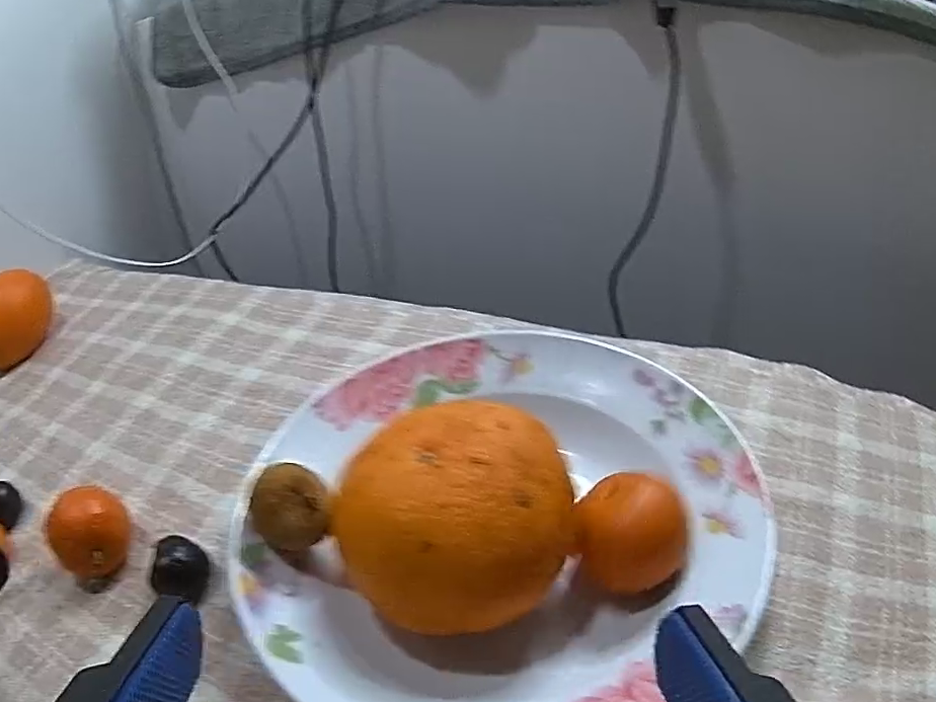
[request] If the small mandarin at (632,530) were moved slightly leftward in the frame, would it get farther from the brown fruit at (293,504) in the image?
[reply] No
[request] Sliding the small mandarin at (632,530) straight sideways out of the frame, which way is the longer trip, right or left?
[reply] Left
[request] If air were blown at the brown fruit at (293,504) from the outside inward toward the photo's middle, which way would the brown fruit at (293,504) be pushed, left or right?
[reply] Right
